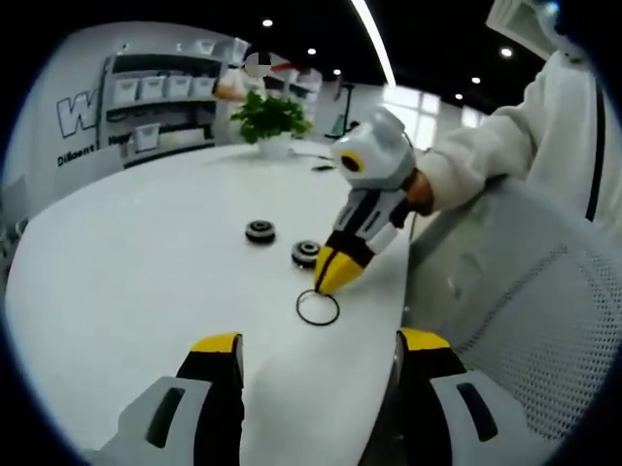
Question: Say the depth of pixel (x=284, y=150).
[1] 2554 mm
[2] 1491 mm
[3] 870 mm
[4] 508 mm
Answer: [3]

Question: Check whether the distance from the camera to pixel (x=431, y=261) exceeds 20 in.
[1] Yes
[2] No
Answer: [2]

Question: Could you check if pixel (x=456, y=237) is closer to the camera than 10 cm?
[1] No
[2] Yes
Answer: [1]

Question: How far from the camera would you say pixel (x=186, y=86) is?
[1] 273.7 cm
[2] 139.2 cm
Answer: [2]

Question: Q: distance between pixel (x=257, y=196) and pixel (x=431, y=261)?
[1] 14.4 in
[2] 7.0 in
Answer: [1]

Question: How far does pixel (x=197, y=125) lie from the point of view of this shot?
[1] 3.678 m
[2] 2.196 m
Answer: [2]

